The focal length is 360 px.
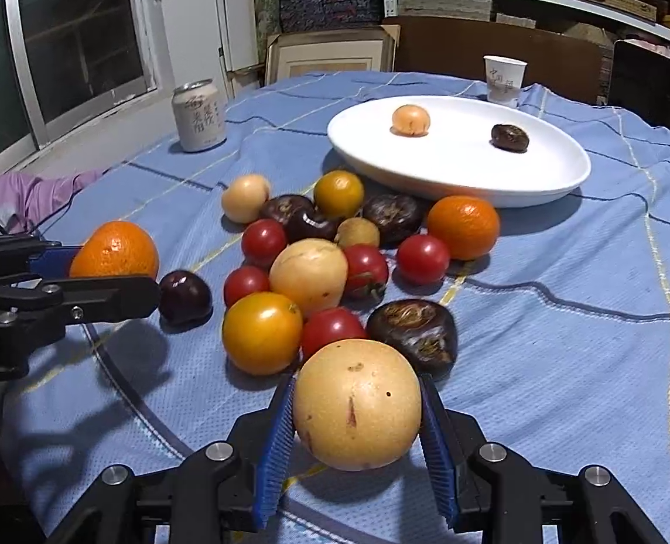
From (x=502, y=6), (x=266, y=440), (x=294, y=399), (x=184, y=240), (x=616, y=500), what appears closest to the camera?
(x=616, y=500)

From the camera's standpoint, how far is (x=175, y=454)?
5.25 inches

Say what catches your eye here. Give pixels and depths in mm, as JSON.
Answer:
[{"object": "paper cup", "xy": [503, 79], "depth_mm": 484}, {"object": "white oval plate", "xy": [549, 170], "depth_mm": 299}, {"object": "pale yellow fruit", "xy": [357, 404], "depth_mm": 93}, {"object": "drink can", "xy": [199, 115], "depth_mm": 406}]

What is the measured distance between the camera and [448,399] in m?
0.15

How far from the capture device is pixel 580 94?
1.01 meters

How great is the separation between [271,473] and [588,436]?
0.14m

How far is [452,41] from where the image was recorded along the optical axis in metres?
1.17

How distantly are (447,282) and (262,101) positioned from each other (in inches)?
20.49

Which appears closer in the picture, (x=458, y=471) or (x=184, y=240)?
(x=458, y=471)

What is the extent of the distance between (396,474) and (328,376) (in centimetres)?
5.8

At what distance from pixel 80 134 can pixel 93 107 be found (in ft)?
0.47

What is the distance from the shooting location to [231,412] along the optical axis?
151mm

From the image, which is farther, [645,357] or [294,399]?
[645,357]

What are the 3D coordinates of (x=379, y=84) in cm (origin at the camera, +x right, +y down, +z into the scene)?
(8.0, -36.7, 63.1)

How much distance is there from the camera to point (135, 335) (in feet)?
0.64

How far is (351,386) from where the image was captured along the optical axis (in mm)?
96

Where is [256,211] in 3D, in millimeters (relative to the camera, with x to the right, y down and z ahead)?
(-59, -46, 267)

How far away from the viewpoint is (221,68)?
4.669ft
